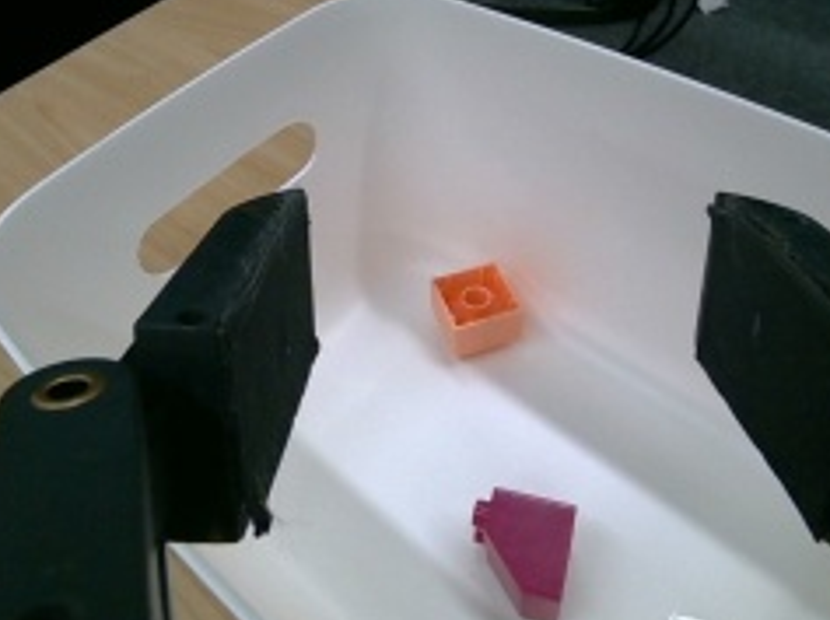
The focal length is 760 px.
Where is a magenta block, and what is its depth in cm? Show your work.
Pixel: (530, 551)
Edge pixels: (511, 598), (528, 494)
Size in pixels = √((528 − 511)² + (598 − 494)²) = 105 px
Physical size ≈ 3.4 cm
Distance from the camera = focal length × physical size ÷ size in pixels = 760 × 3.4 ÷ 105 = 24.6 cm
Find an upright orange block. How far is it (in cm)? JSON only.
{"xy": [481, 310], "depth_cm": 32.9}
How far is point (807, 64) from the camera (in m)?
1.517
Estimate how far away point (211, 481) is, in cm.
7.4
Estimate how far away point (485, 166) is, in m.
0.312
